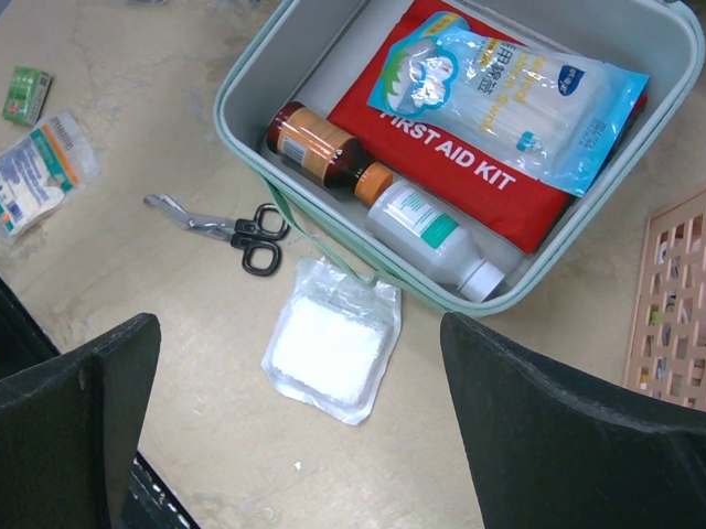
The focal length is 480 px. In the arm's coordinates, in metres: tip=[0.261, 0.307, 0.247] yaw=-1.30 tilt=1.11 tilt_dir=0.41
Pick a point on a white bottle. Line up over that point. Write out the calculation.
White bottle: at (410, 223)
Spot straight below the gripper: (384, 349)
Gap right in the image ≈ 0.027 m
Gap up in the image ≈ 0.084 m
Image right, in the arm's axes = (cos(yaw), sin(yaw)) = (cos(-1.30), sin(-1.30)) = (0.267, -0.964)
Image up, in the arm's axes = (-sin(yaw), cos(yaw)) = (0.964, 0.267)
Move = gap right × image right + gap up × image up = 0.027 × (0.267, -0.964) + 0.084 × (0.964, 0.267) = (0.088, -0.004) m
New position = tip + move = (0.261, 0.307) + (0.088, -0.004) = (0.349, 0.303) m
Length of the move = √(0.088² + (-0.004)²) = 0.088 m
Lined up already (within 0.02 m)? 0.088 ≥ 0.02, so no
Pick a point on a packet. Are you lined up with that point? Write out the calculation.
Packet: at (46, 165)
Spot straight below the gripper: (384, 349)
Gap right in the image ≈ -0.329 m
Gap up in the image ≈ 0.187 m
Image right, in the arm's axes = (cos(yaw), sin(yaw)) = (cos(-1.30), sin(-1.30)) = (0.267, -0.964)
Image up, in the arm's axes = (-sin(yaw), cos(yaw)) = (0.964, 0.267)
Move = gap right × image right + gap up × image up = -0.329 × (0.267, -0.964) + 0.187 × (0.964, 0.267) = (0.092, 0.367) m
New position = tip + move = (0.261, 0.307) + (0.092, 0.367) = (0.353, 0.674) m
Length of the move = √(0.092² + 0.367²) = 0.378 m
Lined up (within 0.02 m)? 0.378 ≥ 0.02, so no
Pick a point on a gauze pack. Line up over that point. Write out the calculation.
Gauze pack: at (534, 104)
Spot straight below the gripper: (384, 349)
Gap right in the image ≈ 0.116 m
Gap up in the image ≈ 0.166 m
Image right, in the arm's axes = (cos(yaw), sin(yaw)) = (cos(-1.30), sin(-1.30)) = (0.267, -0.964)
Image up, in the arm's axes = (-sin(yaw), cos(yaw)) = (0.964, 0.267)
Move = gap right × image right + gap up × image up = 0.116 × (0.267, -0.964) + 0.166 × (0.964, 0.267) = (0.191, -0.068) m
New position = tip + move = (0.261, 0.307) + (0.191, -0.068) = (0.452, 0.239) m
Length of the move = √(0.191² + (-0.068)²) = 0.203 m
Lined up already (within 0.02 m)? 0.203 ≥ 0.02, so no
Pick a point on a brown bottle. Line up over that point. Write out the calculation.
Brown bottle: at (307, 140)
Spot straight below the gripper: (384, 349)
Gap right in the image ≈ -0.046 m
Gap up in the image ≈ 0.154 m
Image right, in the arm's axes = (cos(yaw), sin(yaw)) = (cos(-1.30), sin(-1.30)) = (0.267, -0.964)
Image up, in the arm's axes = (-sin(yaw), cos(yaw)) = (0.964, 0.267)
Move = gap right × image right + gap up × image up = -0.046 × (0.267, -0.964) + 0.154 × (0.964, 0.267) = (0.136, 0.085) m
New position = tip + move = (0.261, 0.307) + (0.136, 0.085) = (0.397, 0.392) m
Length of the move = √(0.136² + 0.085²) = 0.160 m
Lined up already (within 0.02 m)? 0.160 ≥ 0.02, so no
